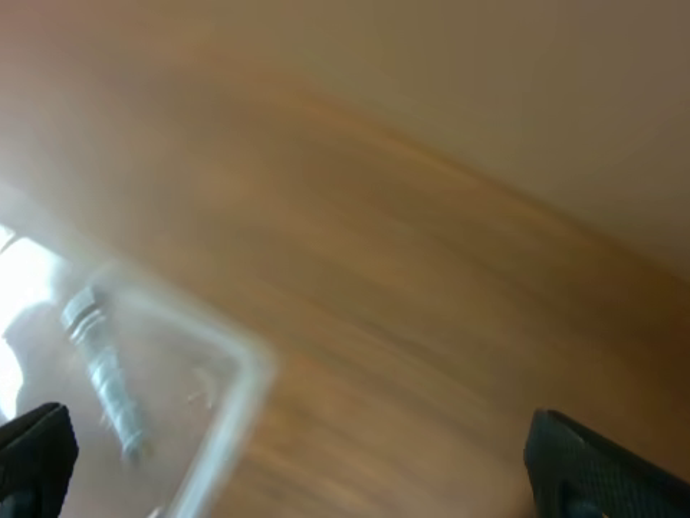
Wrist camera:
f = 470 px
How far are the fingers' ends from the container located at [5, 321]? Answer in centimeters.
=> My estimate: 39.6 centimeters.
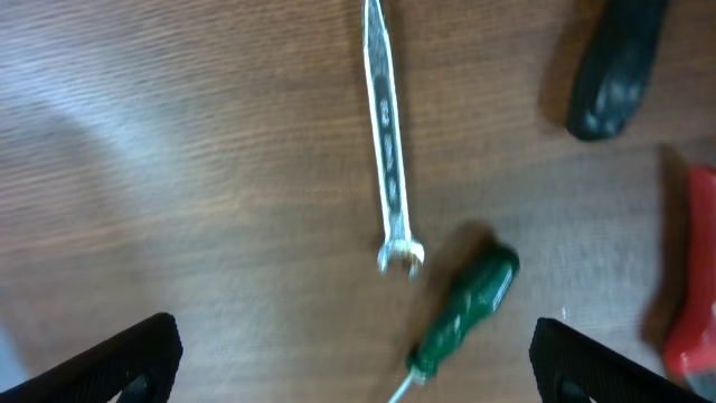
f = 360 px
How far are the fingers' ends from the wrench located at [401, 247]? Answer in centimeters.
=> My estimate: 6.9 centimeters.
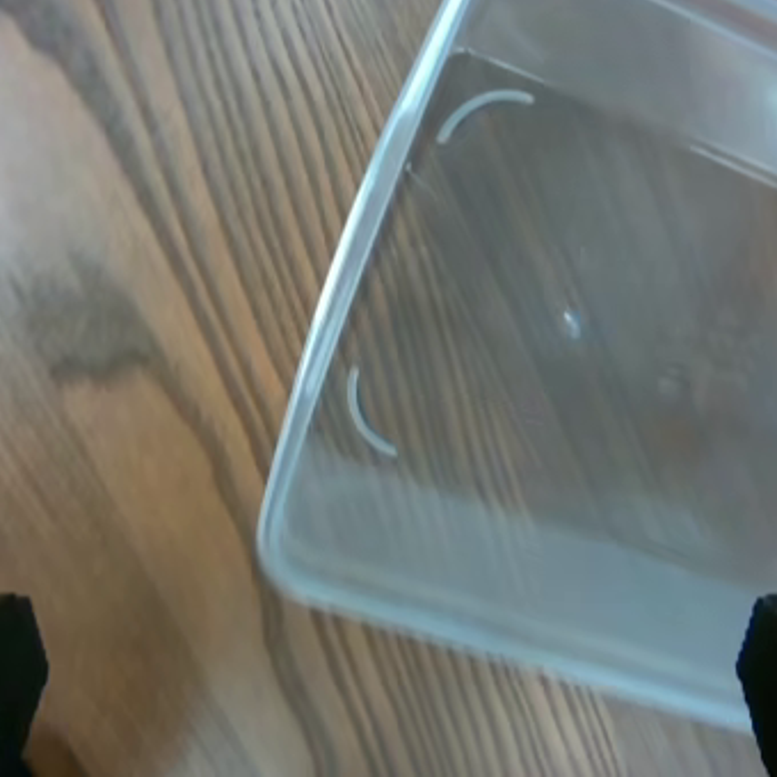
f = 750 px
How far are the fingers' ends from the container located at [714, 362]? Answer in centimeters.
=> My estimate: 25.1 centimeters.
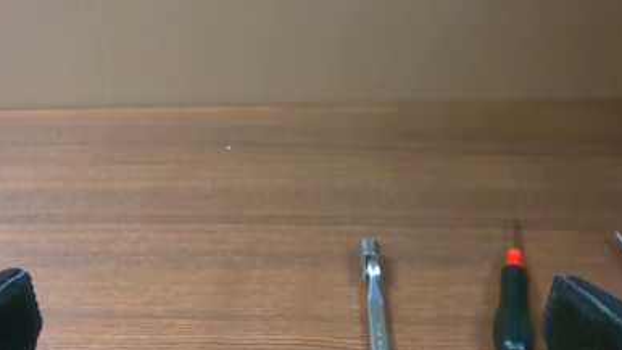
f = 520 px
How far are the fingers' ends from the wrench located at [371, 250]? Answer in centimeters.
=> My estimate: 29.0 centimeters.
